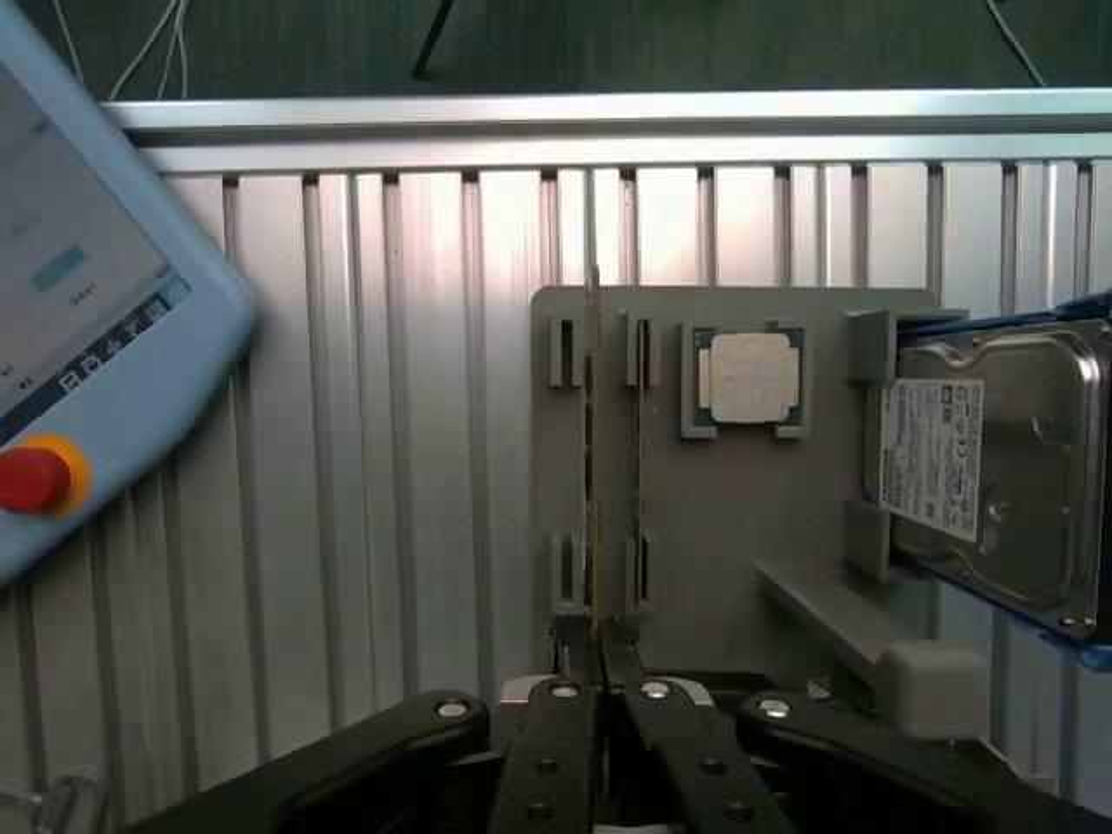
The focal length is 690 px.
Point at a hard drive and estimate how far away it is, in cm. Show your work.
Position in the image: (991, 424)
Opposite edges: (989, 325), (989, 600)
Apparent span = 600 - 325 = 275 px
True span ≈ 10.2 cm
Distance = focal length * true span / apparent span = 690 * 10.2 / 275 = 25.6 cm
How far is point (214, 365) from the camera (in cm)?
31.2
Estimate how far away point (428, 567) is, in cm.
35.1
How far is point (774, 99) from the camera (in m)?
0.34
